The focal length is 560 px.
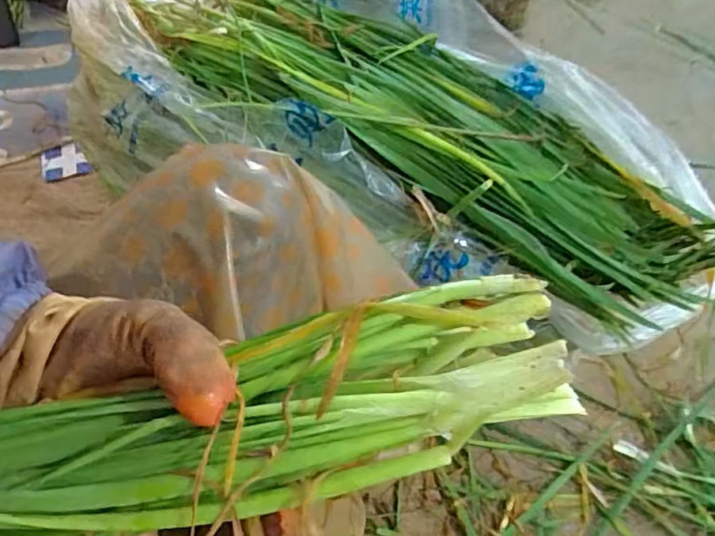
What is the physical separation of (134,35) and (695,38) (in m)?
1.142

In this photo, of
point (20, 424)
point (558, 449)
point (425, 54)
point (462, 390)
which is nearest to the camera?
point (462, 390)

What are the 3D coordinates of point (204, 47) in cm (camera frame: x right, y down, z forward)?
(-13.7, -19.7, 49.6)

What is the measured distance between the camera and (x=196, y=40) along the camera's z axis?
1.637ft

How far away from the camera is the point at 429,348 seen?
20.8cm

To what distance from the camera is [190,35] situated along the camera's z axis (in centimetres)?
50.0

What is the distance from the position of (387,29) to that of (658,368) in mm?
538

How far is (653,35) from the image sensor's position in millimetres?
1181

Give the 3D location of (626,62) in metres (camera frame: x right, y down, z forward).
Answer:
(0.530, -0.407, 1.143)

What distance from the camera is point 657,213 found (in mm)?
509

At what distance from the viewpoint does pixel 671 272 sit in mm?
439

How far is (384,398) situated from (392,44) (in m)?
0.476

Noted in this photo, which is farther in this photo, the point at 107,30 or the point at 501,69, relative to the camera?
the point at 501,69

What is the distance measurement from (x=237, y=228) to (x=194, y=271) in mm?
30

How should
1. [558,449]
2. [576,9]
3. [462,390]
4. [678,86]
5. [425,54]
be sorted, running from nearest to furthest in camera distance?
[462,390]
[425,54]
[558,449]
[678,86]
[576,9]

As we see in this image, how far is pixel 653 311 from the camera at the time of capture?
467mm

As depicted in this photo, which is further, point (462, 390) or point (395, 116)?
point (395, 116)

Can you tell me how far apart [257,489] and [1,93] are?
112.6 cm

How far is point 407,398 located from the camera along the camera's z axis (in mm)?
183

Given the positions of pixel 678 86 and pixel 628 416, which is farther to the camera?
pixel 678 86

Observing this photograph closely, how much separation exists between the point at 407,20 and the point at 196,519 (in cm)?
55.7

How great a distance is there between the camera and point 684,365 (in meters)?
0.748

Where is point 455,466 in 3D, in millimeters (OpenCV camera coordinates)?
(112, 227, 656)
